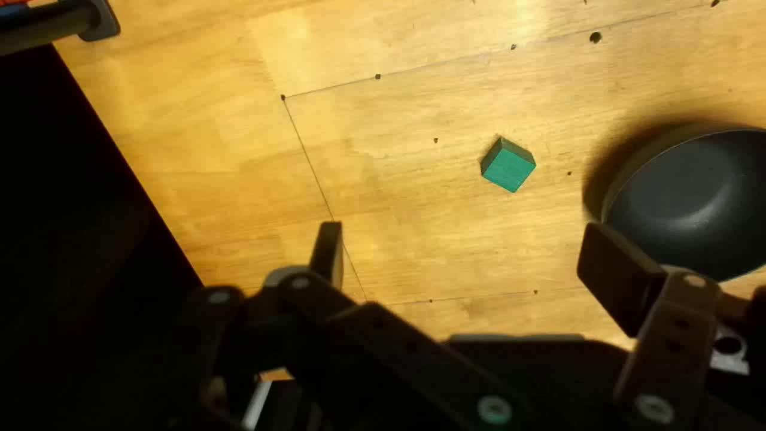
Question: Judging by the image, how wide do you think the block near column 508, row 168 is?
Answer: Approx. 52 mm.

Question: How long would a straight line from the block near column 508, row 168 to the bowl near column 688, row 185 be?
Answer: Approx. 202 mm.

